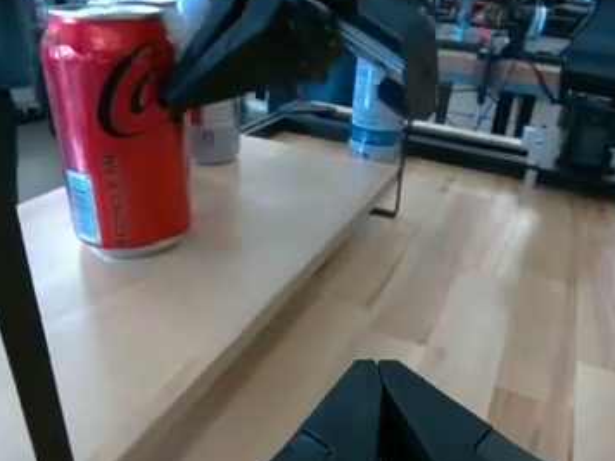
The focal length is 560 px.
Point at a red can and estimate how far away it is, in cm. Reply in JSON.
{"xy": [107, 50], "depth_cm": 26.1}
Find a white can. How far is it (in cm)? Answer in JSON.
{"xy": [215, 119], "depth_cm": 43.8}
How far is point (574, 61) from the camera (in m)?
0.574
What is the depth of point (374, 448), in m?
0.070
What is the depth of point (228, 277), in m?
0.305
